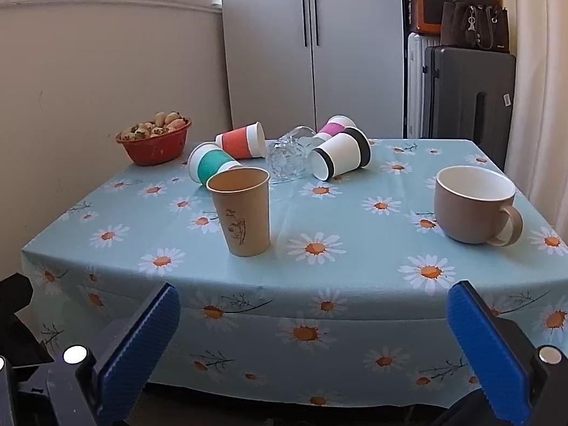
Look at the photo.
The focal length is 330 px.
Q1. Sanity check: how long is the black-banded cup really?
a: 16.2cm
b: 11.0cm
A1. b

Q2. Determine whether the black-banded cup is wider than 3cm.
a: No
b: Yes
A2. b

